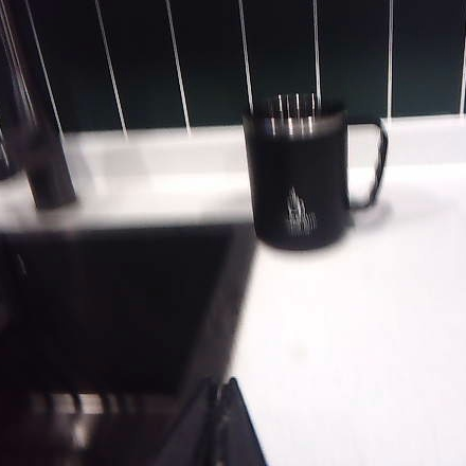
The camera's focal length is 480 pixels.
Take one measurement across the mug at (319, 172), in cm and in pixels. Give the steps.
Real span ≈ 13.5 cm
Opposite edges: (311, 94), (327, 243)
Apparent span = √((327 - 311)² + (243 - 94)²) = 150 px
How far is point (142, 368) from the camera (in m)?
0.299
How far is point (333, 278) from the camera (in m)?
0.362
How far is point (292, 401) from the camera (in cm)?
25.9
